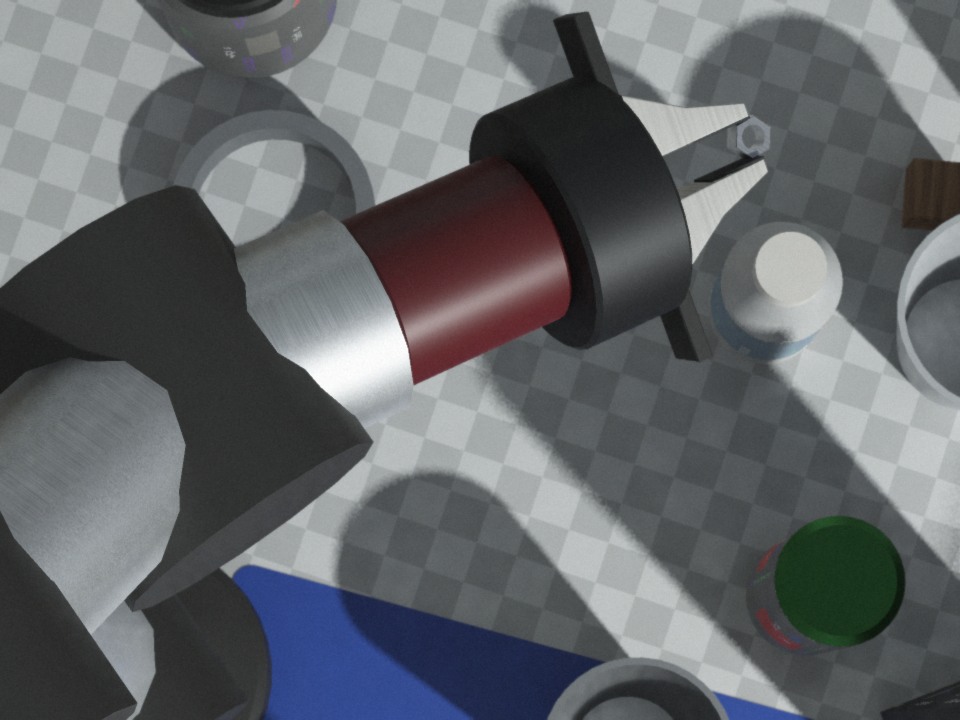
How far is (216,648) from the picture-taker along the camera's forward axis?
3.957 feet

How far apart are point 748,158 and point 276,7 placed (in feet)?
1.045

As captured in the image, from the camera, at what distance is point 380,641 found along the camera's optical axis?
4.073 feet

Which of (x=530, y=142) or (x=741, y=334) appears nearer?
(x=530, y=142)

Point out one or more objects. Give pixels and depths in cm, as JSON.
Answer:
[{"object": "nut", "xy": [760, 139], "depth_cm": 93.2}, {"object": "can", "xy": [826, 587], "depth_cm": 111.1}]

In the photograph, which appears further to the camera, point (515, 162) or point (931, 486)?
point (931, 486)

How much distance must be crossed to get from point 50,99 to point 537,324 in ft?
1.495

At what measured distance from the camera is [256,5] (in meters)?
1.166

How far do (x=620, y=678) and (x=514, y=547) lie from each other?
0.094 metres

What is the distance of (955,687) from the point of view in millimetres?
1193

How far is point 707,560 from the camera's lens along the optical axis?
1247 millimetres

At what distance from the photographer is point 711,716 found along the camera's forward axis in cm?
116.3

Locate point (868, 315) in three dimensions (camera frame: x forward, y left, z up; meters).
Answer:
(1.262, -0.178, 0.020)

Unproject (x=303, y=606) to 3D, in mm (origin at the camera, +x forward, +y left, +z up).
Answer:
(1244, 80, -111)

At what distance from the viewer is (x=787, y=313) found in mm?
1167

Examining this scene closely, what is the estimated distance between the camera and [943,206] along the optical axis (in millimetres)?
1241

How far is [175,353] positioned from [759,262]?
394 mm

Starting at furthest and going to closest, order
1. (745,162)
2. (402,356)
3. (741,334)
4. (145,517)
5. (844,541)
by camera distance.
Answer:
(741,334) > (844,541) > (745,162) > (402,356) > (145,517)
